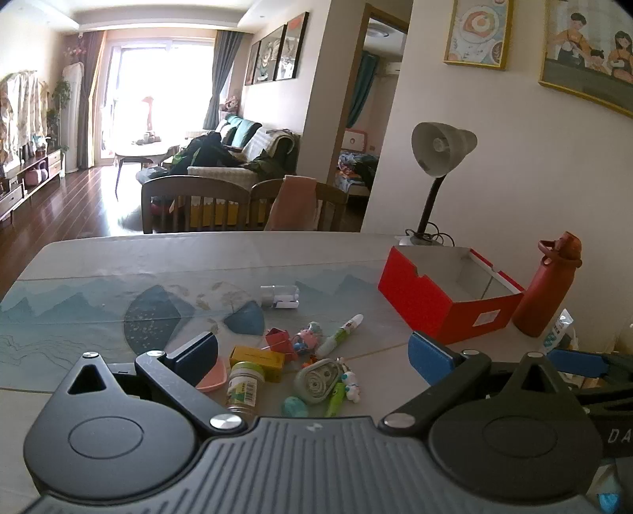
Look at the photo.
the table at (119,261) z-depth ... 0.52m
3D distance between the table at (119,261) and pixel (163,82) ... 4.54m
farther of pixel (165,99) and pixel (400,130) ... pixel (165,99)
